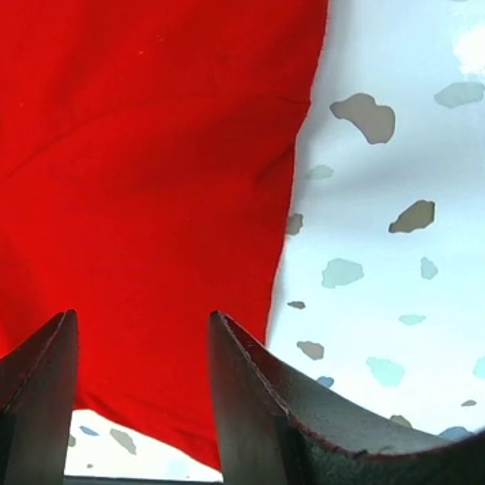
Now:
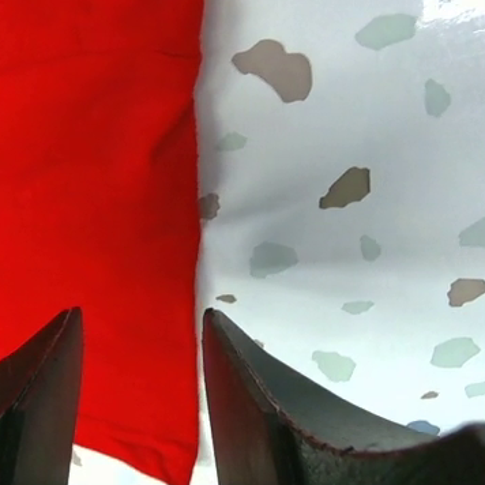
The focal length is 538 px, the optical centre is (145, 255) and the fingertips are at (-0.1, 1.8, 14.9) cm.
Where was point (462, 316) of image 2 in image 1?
out of view
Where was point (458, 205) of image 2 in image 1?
out of view
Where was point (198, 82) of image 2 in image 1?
[303, 123]
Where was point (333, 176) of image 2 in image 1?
[402, 206]
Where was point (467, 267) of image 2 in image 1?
out of view
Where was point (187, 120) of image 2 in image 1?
[290, 153]
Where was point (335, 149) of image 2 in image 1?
[407, 184]
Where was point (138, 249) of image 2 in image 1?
[227, 257]
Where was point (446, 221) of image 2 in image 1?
out of view
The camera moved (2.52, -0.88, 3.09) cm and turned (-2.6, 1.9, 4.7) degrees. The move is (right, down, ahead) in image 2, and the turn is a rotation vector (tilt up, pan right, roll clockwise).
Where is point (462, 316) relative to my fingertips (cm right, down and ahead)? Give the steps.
In image 1: out of view, so can't triangulate
Depth ≈ 14.9 cm
Right of the camera = (x − centre x) × depth / focal length = (462 − 145) × 14.9 / 538 = 8.8 cm
Down from the camera = (y − centre y) × depth / focal length = (316 − 255) × 14.9 / 538 = 1.7 cm
Offset = (right, down, depth) − fingertips = (8.8, 1.7, 14.9) − (-0.1, 1.8, 14.9) = (8.9, -0.1, 0.0) cm
Is that point where the fingertips would close? no
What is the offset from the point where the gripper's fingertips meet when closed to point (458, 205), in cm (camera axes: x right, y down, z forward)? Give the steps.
In image 1: out of view, so can't triangulate
Depth ≈ 13.1 cm
Right of the camera = (x − centre x) × depth / focal length = (458 − 145) × 13.1 / 538 = 7.6 cm
Down from the camera = (y − centre y) × depth / focal length = (205 − 255) × 13.1 / 538 = -1.2 cm
Offset = (right, down, depth) − fingertips = (7.6, -1.2, 13.1) − (-0.1, 1.8, 14.9) = (7.7, -3.0, -1.8) cm
Is that point where the fingertips would close? no
